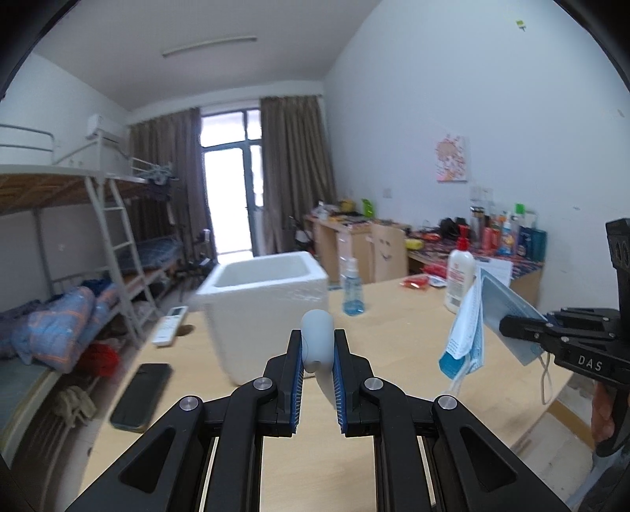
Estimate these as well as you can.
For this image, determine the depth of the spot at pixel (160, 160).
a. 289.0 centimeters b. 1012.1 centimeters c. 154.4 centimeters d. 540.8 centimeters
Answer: a. 289.0 centimeters
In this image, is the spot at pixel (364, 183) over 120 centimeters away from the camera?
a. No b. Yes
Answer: b. Yes
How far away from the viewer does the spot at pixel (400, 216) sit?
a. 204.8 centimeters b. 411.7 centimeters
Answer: a. 204.8 centimeters
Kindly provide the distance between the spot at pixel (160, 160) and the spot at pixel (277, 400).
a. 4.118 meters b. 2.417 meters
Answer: a. 4.118 meters
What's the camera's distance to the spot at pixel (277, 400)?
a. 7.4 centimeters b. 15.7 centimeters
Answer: a. 7.4 centimeters
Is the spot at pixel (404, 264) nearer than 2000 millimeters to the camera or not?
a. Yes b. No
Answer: a. Yes
